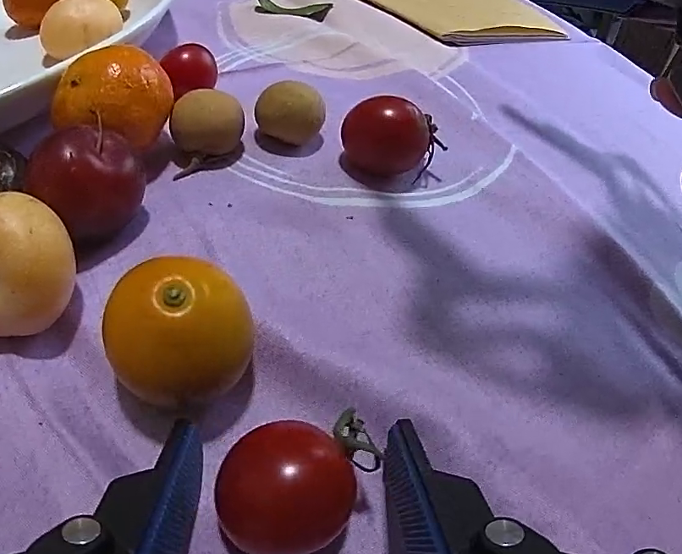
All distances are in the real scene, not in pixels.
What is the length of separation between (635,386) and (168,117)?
0.193m

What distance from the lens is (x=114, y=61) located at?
0.537 ft

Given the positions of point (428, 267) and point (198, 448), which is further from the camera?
point (428, 267)

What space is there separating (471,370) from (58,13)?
24.7 cm

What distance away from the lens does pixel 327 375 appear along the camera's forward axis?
14.1 cm

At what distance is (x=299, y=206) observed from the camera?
185 millimetres

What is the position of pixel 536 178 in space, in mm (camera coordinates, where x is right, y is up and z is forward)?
(85, 43, 212)

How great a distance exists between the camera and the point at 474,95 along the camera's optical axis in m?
0.260

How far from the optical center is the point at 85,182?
139mm

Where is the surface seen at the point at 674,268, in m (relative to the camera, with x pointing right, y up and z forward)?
(0.145, 0.005, 0.193)

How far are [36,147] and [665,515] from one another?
222 millimetres

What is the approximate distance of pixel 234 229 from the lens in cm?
17.3

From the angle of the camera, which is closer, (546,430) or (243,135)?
(546,430)

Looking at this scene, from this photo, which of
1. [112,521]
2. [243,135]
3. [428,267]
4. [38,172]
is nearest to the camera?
[112,521]

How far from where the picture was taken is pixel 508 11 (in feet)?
1.177

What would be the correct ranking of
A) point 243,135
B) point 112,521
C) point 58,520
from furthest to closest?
point 243,135 → point 58,520 → point 112,521

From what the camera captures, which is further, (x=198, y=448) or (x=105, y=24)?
(x=105, y=24)

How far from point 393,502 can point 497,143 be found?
0.165m

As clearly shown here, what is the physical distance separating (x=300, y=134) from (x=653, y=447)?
0.558 feet

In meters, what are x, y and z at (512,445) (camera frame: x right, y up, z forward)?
(0.048, -0.046, 0.134)

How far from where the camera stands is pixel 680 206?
0.227 m

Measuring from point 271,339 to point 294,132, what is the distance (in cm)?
9.1

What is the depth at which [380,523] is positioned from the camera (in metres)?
0.115
